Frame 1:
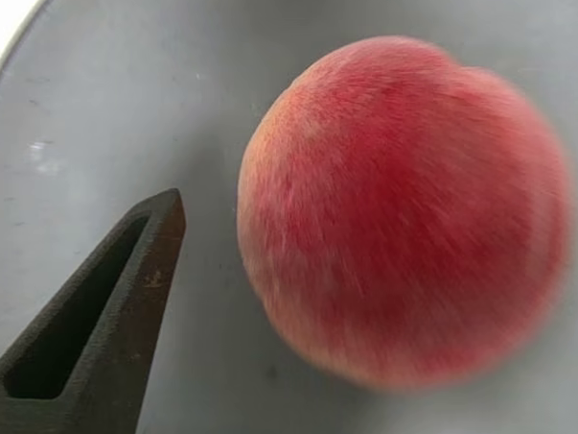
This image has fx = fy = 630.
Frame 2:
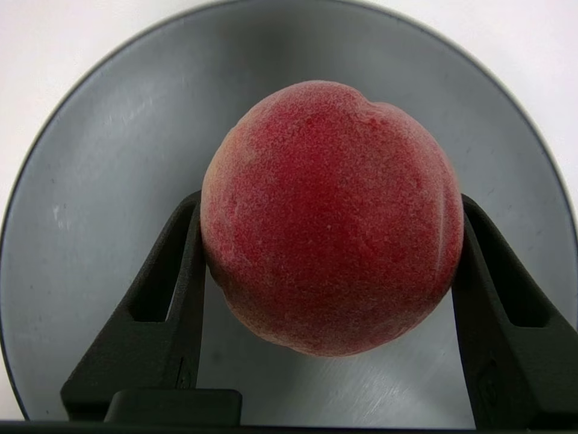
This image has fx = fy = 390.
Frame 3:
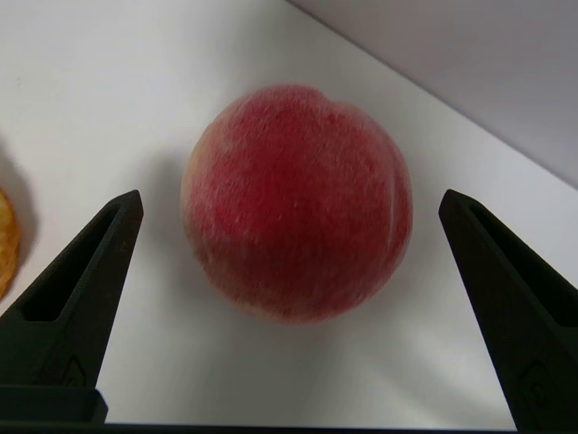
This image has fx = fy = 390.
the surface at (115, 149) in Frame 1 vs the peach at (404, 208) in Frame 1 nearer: The peach at (404, 208) in Frame 1
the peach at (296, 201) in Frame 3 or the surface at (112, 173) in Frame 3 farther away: The surface at (112, 173) in Frame 3
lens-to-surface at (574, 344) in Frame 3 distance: 8 cm
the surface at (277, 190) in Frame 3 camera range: 9 cm
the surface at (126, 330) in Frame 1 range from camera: 10 cm
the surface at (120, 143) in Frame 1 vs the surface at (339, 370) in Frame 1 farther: The surface at (120, 143) in Frame 1
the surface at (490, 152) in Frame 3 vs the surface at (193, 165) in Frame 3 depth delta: 8 cm
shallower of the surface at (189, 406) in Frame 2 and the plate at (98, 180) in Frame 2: The surface at (189, 406) in Frame 2
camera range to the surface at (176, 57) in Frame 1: 19 cm
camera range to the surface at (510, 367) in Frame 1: 17 cm
